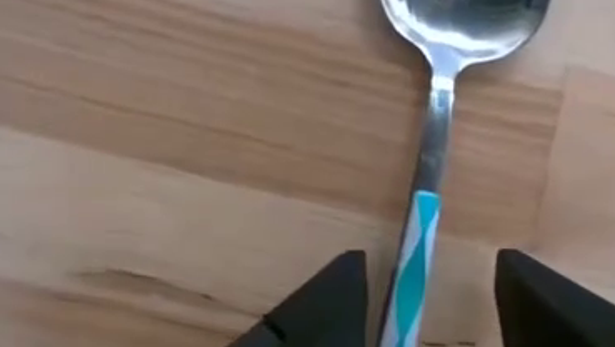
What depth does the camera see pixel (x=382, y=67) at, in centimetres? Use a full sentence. Pixel (x=382, y=67) appears at a camera distance of 11.9 centimeters.
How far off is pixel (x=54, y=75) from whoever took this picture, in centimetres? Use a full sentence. From the look of it, pixel (x=54, y=75) is 11.6 centimeters from the camera.
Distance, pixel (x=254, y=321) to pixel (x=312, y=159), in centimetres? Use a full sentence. The vector from pixel (x=254, y=321) to pixel (x=312, y=159) has a length of 3.6 centimeters.
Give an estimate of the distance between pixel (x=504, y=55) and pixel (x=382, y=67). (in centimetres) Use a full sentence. Measured point to point, pixel (x=504, y=55) and pixel (x=382, y=67) are 2.6 centimeters apart.
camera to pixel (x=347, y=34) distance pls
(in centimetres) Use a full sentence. Pixel (x=347, y=34) is at a depth of 11.9 centimeters.
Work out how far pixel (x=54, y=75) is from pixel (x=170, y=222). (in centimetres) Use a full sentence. A straight line from pixel (x=54, y=75) to pixel (x=170, y=222) would be 3.7 centimeters long.
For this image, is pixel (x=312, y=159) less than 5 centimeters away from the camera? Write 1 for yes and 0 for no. 0
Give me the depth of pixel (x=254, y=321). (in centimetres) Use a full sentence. The distance between the lens and pixel (x=254, y=321) is 11.5 centimeters.
